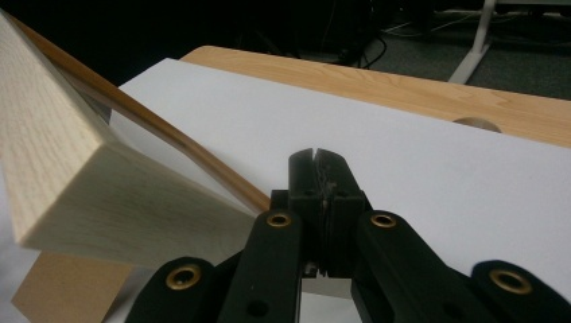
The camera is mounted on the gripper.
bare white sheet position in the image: (437,176)
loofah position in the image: no loofah in this image
